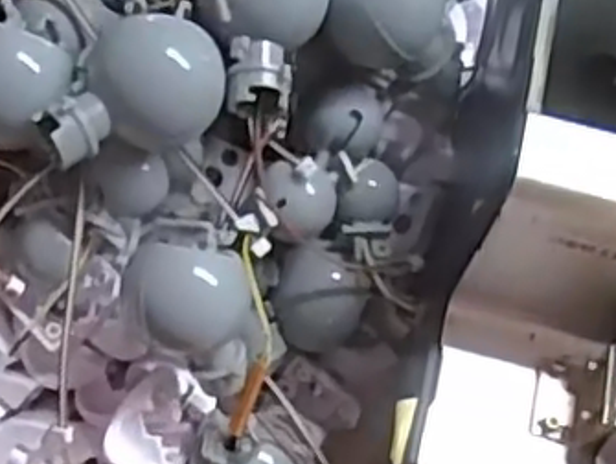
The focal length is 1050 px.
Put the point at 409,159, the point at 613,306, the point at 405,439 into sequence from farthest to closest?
the point at 409,159 > the point at 613,306 > the point at 405,439

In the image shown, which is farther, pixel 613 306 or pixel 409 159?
pixel 409 159

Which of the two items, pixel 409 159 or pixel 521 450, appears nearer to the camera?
pixel 521 450

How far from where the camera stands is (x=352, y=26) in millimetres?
310

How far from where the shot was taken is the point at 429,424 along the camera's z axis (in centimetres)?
30.0

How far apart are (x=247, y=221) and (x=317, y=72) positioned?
55mm

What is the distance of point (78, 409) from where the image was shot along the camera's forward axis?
34.1cm

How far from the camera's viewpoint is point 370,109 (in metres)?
0.332

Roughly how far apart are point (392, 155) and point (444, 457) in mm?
117

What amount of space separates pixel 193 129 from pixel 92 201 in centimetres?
4.2

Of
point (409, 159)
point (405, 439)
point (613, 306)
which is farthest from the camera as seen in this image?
point (409, 159)

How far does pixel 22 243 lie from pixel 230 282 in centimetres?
6.7

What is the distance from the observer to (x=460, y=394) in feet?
1.004

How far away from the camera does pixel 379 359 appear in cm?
36.8

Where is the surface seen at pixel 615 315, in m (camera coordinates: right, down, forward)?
(0.094, 0.026, 0.331)

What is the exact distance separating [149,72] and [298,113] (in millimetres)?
60

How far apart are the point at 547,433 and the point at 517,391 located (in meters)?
0.015

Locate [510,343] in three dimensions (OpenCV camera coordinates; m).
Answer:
(0.060, 0.033, 0.318)

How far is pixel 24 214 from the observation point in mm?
313

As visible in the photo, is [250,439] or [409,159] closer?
[250,439]

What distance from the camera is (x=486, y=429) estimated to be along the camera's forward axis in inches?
11.89

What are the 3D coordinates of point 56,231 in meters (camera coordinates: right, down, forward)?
(-0.076, 0.000, 0.314)

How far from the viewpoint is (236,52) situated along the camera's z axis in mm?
290
